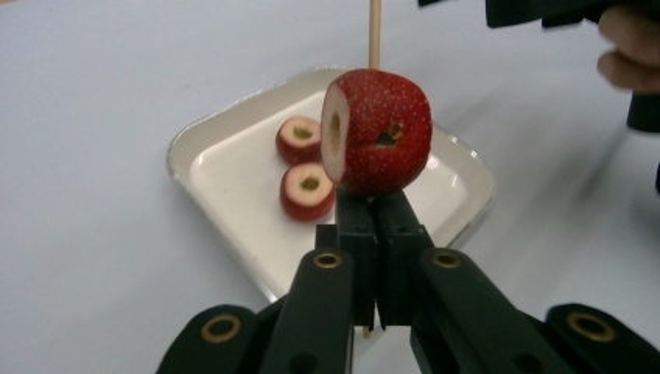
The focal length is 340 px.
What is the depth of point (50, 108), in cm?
21.8
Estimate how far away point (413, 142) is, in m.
0.081
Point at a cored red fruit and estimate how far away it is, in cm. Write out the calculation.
Position in the image: (377, 131)
Edge pixels: (376, 70), (376, 194)
Size in pixels = 194 − 70 = 124 px
Physical size ≈ 3.1 cm
Distance from the camera = focal length × physical size ÷ size in pixels = 340 × 3.1 ÷ 124 = 8.5 cm
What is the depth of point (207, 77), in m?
0.254
